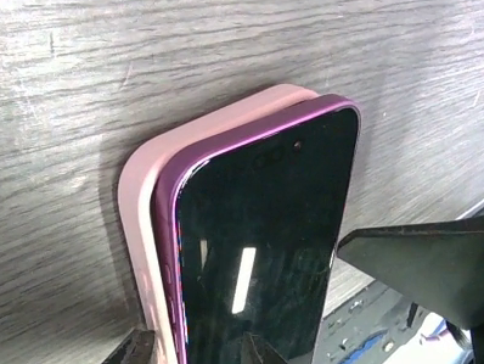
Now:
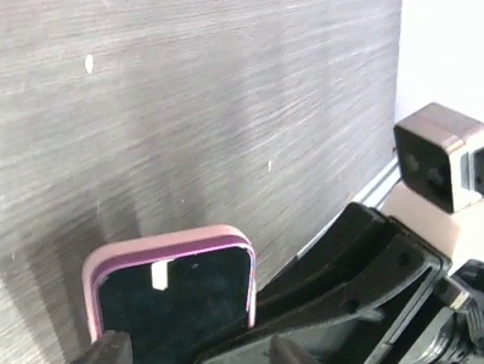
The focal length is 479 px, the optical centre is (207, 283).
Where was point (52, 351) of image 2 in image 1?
hidden
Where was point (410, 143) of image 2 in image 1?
moved
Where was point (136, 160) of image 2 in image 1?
[362, 32]
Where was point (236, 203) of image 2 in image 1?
[430, 138]
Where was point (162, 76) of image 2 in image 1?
out of view
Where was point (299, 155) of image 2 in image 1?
out of view
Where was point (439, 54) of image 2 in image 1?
out of view
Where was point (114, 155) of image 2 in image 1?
[343, 13]
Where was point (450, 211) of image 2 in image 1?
out of view
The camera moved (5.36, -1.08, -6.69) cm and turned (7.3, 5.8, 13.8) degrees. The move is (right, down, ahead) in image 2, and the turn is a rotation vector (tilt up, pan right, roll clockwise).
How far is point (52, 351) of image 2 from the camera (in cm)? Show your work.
In image 1: hidden, so can't triangulate
Depth ≈ 22.4 cm
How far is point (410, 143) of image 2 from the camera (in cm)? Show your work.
In image 1: it moved, so can't triangulate
Depth ≈ 22.9 cm
